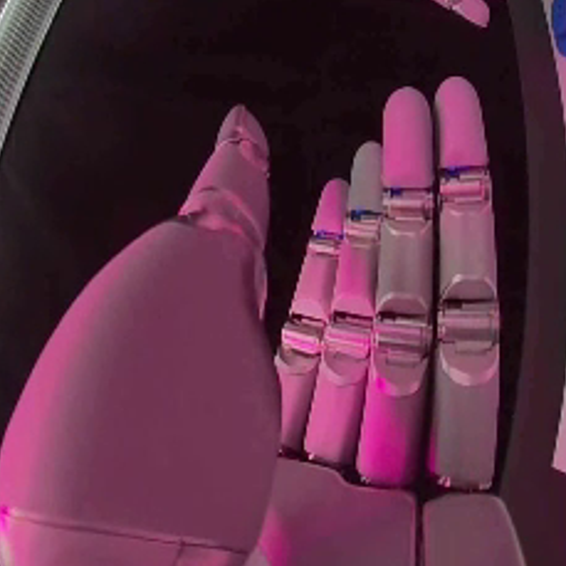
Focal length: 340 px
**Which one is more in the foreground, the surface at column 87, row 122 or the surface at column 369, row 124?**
Closer: the surface at column 369, row 124

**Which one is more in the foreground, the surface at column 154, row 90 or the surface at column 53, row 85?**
Closer: the surface at column 154, row 90

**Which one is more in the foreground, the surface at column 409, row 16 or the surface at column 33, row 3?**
Closer: the surface at column 409, row 16

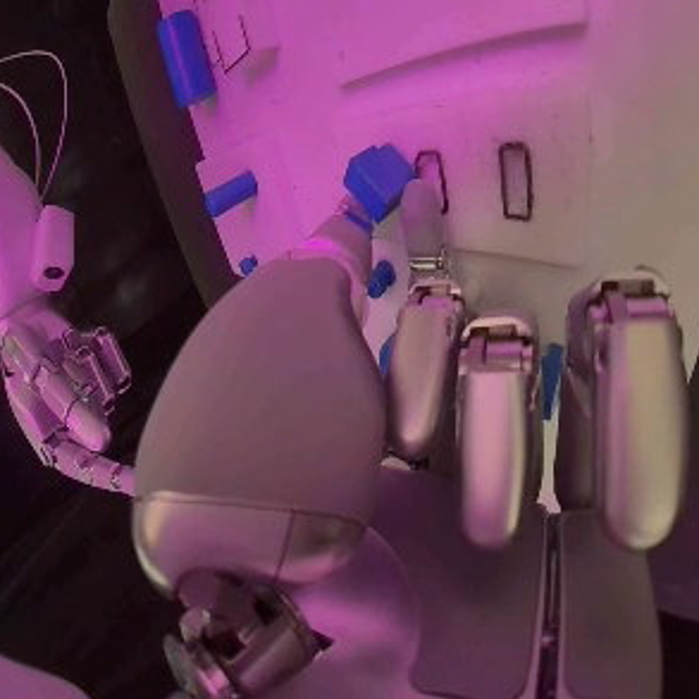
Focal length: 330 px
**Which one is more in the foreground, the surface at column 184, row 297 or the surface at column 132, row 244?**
Closer: the surface at column 132, row 244

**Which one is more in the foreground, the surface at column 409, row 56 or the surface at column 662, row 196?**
Closer: the surface at column 662, row 196

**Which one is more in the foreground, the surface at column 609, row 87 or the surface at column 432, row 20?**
Closer: the surface at column 609, row 87

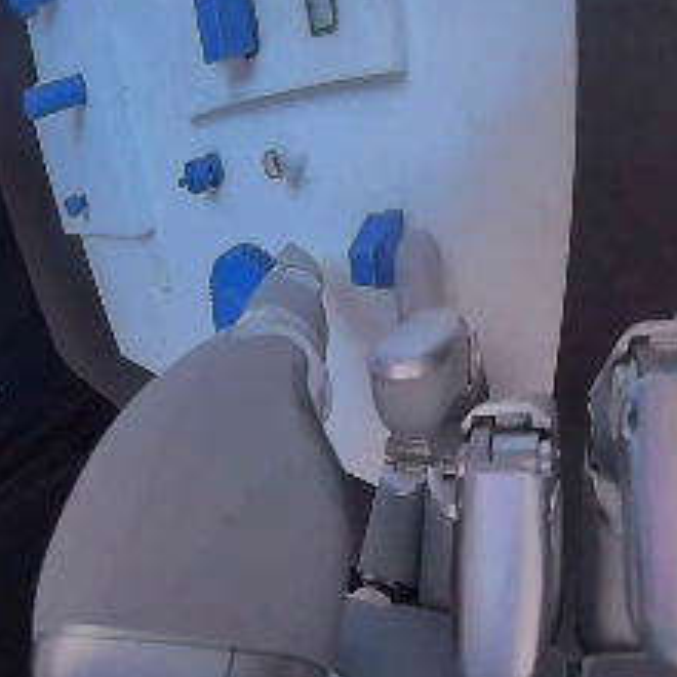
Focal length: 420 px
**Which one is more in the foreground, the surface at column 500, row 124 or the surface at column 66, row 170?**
Closer: the surface at column 500, row 124

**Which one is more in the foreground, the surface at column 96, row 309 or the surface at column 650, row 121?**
Closer: the surface at column 650, row 121

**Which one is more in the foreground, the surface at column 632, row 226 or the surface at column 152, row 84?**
Closer: the surface at column 632, row 226

